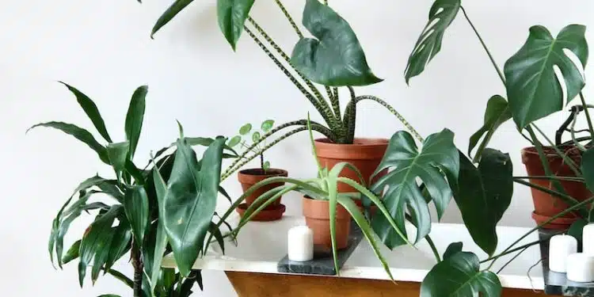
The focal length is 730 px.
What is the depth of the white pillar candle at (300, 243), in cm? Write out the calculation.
Edges: (300, 225), (300, 262)
Actual size: about 6.4 cm
Apparent size = 262 - 225 = 37 px
Distance = focal length * actual size / apparent size = 730 * 6.4 / 37 = 126.3 cm
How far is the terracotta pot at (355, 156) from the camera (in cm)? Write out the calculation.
Edges: (314, 144), (388, 144)
Actual size: about 15.5 cm
Apparent size = 388 - 314 = 74 px
Distance = focal length * actual size / apparent size = 730 * 15.5 / 74 = 152.9 cm
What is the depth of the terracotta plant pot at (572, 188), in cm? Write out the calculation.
Edges: (562, 145), (562, 229)
Actual size: about 17.1 cm
Apparent size = 229 - 145 = 84 px
Distance = focal length * actual size / apparent size = 730 * 17.1 / 84 = 148.6 cm
